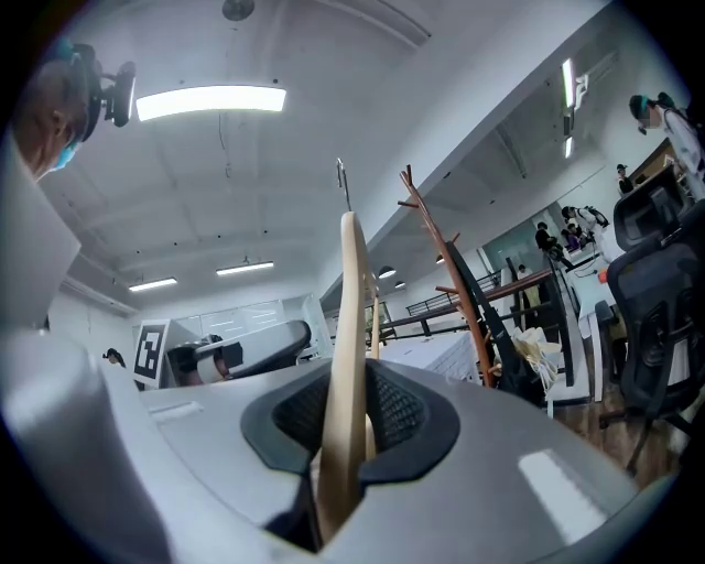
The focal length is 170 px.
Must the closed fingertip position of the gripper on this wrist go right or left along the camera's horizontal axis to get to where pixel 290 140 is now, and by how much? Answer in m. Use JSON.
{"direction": "left", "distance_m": 0.906}

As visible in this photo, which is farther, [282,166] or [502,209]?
[502,209]

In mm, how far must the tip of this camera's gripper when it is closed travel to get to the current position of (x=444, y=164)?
1695

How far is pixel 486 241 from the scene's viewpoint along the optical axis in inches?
190.25

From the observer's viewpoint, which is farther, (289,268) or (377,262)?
(377,262)

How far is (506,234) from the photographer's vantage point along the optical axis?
436.3cm

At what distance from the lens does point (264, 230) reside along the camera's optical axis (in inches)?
136.07

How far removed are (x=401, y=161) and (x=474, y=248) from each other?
5576mm

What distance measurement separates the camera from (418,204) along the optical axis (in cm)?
63.0

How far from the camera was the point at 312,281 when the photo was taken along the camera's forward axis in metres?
4.85

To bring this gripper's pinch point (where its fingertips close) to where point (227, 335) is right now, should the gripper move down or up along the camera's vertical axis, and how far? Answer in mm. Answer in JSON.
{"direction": "down", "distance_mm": 1359}

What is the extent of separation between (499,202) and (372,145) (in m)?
4.93

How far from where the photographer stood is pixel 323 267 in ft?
14.07

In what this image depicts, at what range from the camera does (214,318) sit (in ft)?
10.98

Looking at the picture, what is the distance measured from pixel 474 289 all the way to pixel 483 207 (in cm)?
593.6

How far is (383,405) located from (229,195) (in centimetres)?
344.2

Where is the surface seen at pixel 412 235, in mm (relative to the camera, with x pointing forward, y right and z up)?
(5449, 1931, 1480)

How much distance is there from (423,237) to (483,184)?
2.68 m

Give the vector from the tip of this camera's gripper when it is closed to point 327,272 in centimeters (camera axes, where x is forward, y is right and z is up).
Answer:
(390.9, -69.0, 19.1)

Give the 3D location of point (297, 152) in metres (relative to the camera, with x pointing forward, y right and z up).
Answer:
(2.045, -0.863, 1.864)

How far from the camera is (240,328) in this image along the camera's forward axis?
357.9 centimetres

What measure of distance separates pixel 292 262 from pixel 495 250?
6826 millimetres

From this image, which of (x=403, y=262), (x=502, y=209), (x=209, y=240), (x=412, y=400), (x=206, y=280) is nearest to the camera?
(x=412, y=400)

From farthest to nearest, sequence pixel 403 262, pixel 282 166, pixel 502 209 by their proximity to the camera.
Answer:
pixel 403 262, pixel 502 209, pixel 282 166

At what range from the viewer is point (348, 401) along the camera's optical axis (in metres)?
0.08

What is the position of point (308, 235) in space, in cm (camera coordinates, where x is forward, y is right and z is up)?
(417.9, -123.5, 112.7)

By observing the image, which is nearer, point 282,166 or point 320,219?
point 282,166
